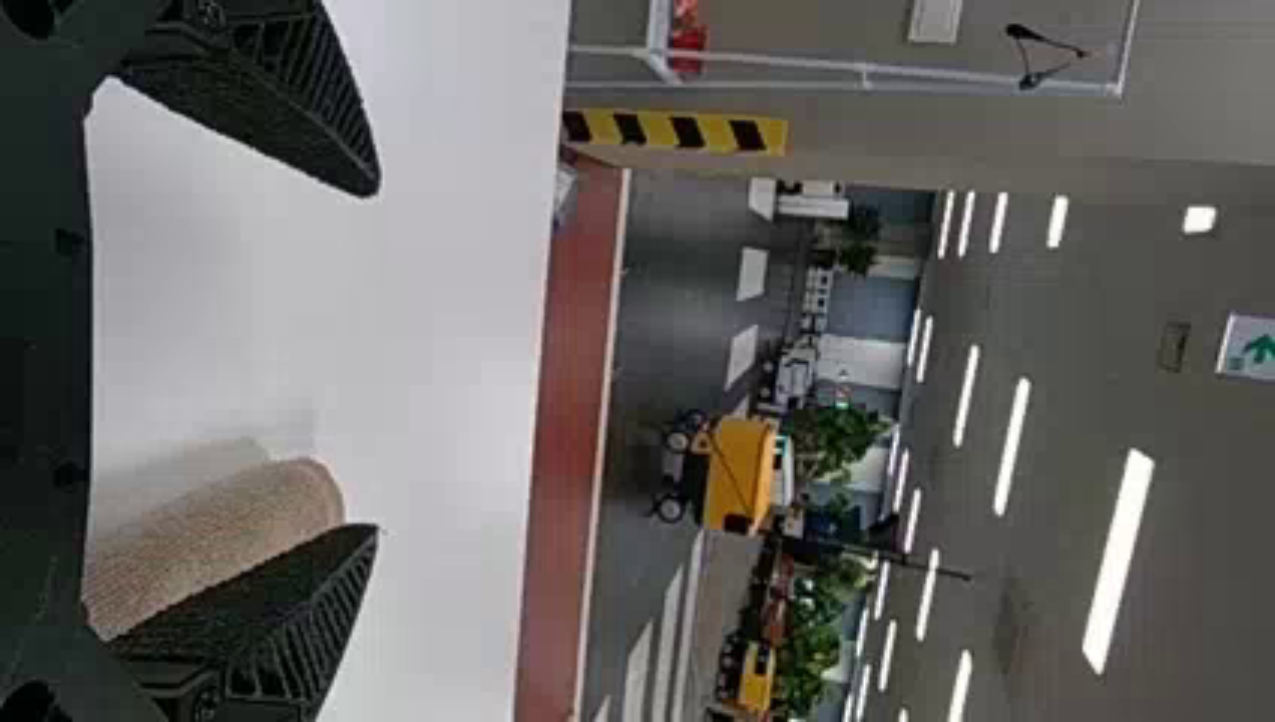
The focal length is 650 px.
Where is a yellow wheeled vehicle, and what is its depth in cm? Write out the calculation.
Location: (720, 479)
Edges: (709, 526), (725, 419)
Span in the image = sqrt((725 - 709)^2 + (526 - 419)^2) = 108 px
Real span: about 72.9 cm
Depth = focal length * real span / span in the image = 650 * 72.9 / 108 = 438.8 cm
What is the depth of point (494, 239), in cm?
44.0
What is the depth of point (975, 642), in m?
6.017
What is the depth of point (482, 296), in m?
0.439
